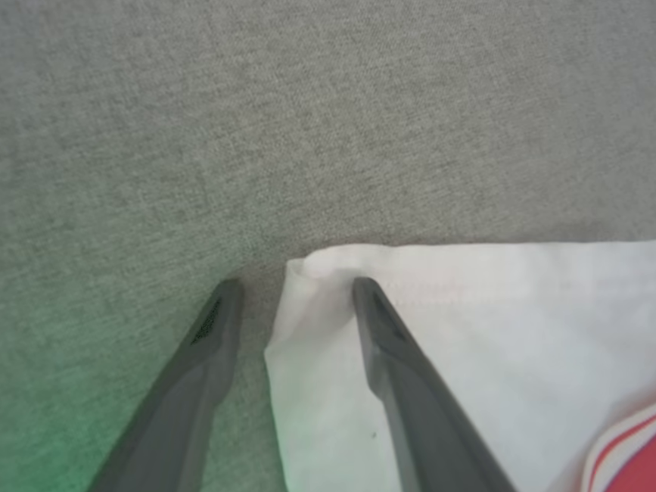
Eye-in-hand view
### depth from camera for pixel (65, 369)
0.091 metres.

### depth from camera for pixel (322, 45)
0.121 metres.

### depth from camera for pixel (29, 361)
0.089 metres.

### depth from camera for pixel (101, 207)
0.095 metres.

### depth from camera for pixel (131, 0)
0.100 metres.

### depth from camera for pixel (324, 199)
0.118 metres.

